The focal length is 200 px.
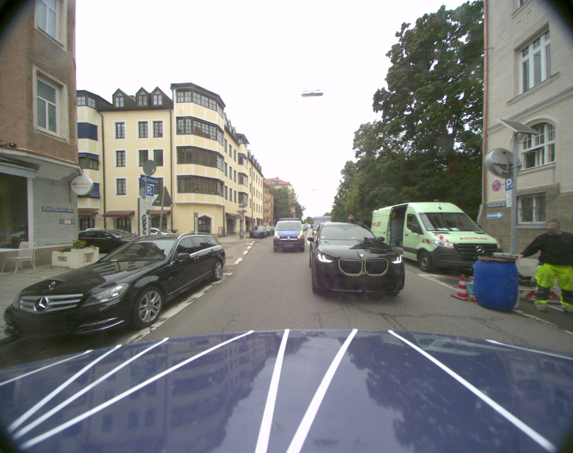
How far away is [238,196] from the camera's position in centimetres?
3279

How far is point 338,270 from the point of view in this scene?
159 inches

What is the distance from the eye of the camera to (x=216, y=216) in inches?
947

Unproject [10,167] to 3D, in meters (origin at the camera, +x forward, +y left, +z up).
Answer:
(6.41, 8.84, 1.93)

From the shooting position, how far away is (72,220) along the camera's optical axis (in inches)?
324

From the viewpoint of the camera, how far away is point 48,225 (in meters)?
7.43

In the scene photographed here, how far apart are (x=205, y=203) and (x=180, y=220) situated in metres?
3.25

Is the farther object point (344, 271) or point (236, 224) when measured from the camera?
point (236, 224)

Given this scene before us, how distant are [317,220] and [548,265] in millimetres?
16343

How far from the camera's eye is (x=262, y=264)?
29.6ft

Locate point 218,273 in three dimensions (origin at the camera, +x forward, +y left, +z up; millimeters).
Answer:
(6020, 2057, -1326)

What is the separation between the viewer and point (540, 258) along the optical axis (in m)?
3.74

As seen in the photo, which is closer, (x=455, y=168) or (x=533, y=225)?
(x=533, y=225)

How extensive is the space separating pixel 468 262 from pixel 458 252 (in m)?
0.35

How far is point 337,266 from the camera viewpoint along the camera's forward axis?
400cm

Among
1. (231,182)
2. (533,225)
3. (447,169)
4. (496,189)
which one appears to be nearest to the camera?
(496,189)

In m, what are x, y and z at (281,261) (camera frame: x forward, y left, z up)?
(9.55, 0.30, -1.57)

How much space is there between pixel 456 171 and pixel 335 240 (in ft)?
71.8

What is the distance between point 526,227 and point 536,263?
316 inches

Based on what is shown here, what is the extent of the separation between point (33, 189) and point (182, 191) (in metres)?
15.6

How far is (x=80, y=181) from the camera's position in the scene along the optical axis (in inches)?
316

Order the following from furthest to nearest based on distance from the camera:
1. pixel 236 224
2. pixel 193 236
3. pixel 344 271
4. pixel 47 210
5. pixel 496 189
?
pixel 236 224 > pixel 193 236 > pixel 47 210 > pixel 496 189 > pixel 344 271

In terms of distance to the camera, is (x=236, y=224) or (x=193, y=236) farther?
(x=236, y=224)
